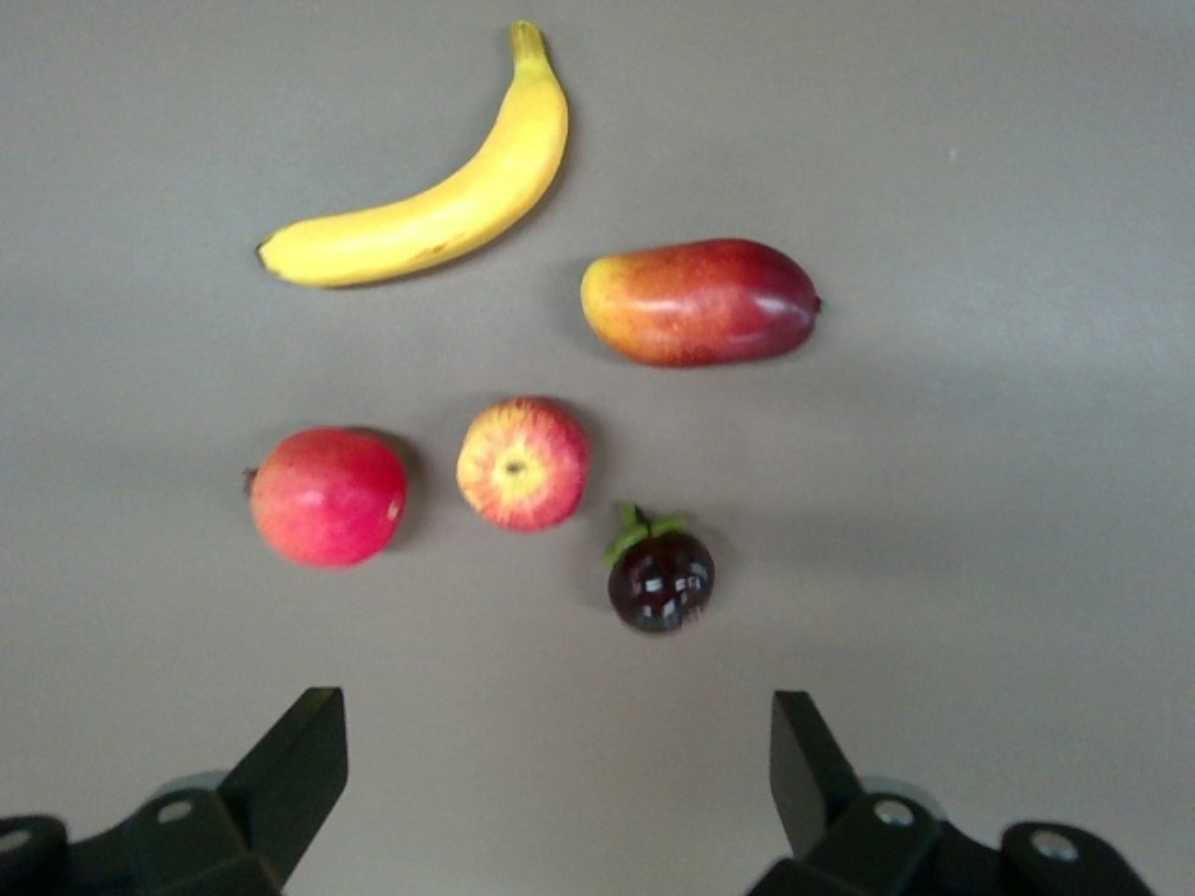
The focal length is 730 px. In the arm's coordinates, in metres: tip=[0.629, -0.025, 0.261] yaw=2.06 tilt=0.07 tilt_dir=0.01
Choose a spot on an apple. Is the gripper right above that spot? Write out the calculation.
Apple: pixel (525, 448)
Where the gripper would land: (601, 492)
Gap right in the image: about -0.035 m
Gap up in the image: about 0.036 m
Image right, in the arm's axes = (cos(yaw), sin(yaw)) = (cos(2.06), sin(2.06)) = (-0.470, 0.883)
Image up, in the arm's axes = (-sin(yaw), cos(yaw)) = (-0.883, -0.470)
Move = gap right * image right + gap up * image up = -0.035 * (-0.470, 0.883) + 0.036 * (-0.883, -0.470) = (-0.015, -0.048) m
Target = tip + move = (0.629, -0.025) + (-0.015, -0.048) = (0.614, -0.073) m
Length of the move = sqrt((-0.015)^2 + (-0.048)^2) = 0.050 m
Lined up (within 0.02 m)? 0.050 >= 0.02, so no
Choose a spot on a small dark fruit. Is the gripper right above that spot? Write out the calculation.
Small dark fruit: pixel (661, 570)
Where the gripper would land: (601, 492)
Gap right in the image: about 0.033 m
Gap up in the image: about -0.034 m
Image right, in the arm's axes = (cos(yaw), sin(yaw)) = (cos(2.06), sin(2.06)) = (-0.470, 0.883)
Image up, in the arm's axes = (-sin(yaw), cos(yaw)) = (-0.883, -0.470)
Move = gap right * image right + gap up * image up = 0.033 * (-0.470, 0.883) + (-0.034) * (-0.883, -0.470) = (0.015, 0.045) m
Target = tip + move = (0.629, -0.025) + (0.015, 0.045) = (0.644, 0.020) m
Length of the move = sqrt(0.015^2 + 0.045^2) = 0.047 m
Lined up (within 0.02 m)? 0.047 >= 0.02, so no
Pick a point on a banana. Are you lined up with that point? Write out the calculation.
Banana: pixel (430, 228)
Where the gripper would land: (601, 492)
Gap right in the image: about -0.083 m
Gap up in the image: about 0.148 m
Image right, in the arm's axes = (cos(yaw), sin(yaw)) = (cos(2.06), sin(2.06)) = (-0.470, 0.883)
Image up, in the arm's axes = (-sin(yaw), cos(yaw)) = (-0.883, -0.470)
Move = gap right * image right + gap up * image up = -0.083 * (-0.470, 0.883) + 0.148 * (-0.883, -0.470) = (-0.092, -0.143) m
Target = tip + move = (0.629, -0.025) + (-0.092, -0.143) = (0.537, -0.168) m
Length of the move = sqrt((-0.092)^2 + (-0.143)^2) = 0.170 m
Lined up (within 0.02 m)? 0.170 >= 0.02, so no
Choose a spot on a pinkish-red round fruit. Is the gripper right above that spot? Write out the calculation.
Pinkish-red round fruit: pixel (329, 490)
Where the gripper would land: (601, 492)
Gap right in the image: about -0.136 m
Gap up in the image: about 0.017 m
Image right, in the arm's axes = (cos(yaw), sin(yaw)) = (cos(2.06), sin(2.06)) = (-0.470, 0.883)
Image up, in the arm's axes = (-sin(yaw), cos(yaw)) = (-0.883, -0.470)
Move = gap right * image right + gap up * image up = -0.136 * (-0.470, 0.883) + 0.017 * (-0.883, -0.470) = (0.049, -0.128) m
Target = tip + move = (0.629, -0.025) + (0.049, -0.128) = (0.678, -0.153) m
Length of the move = sqrt(0.049^2 + (-0.128)^2) = 0.137 m
Lined up (within 0.02 m)? 0.137 >= 0.02, so no
